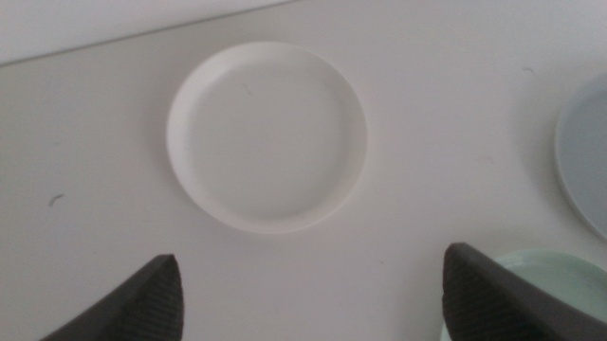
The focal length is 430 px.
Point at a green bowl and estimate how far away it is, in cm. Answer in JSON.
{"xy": [560, 278], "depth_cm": 37.3}
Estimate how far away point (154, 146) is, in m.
0.42
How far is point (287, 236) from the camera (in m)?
0.39
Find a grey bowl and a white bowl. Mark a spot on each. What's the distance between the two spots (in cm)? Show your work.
Grey bowl: at (583, 155), depth ≈ 41.9 cm
White bowl: at (267, 135), depth ≈ 42.0 cm
Gap in the image plane ≈ 30.7 cm
Depth gap = 42.0 − 41.9 = 0.1 cm
Straight-line distance = √(gap in the image plane² + depth gap²) = √(30.7² + 0.1²) = 30.7 cm
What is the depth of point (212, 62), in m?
0.43
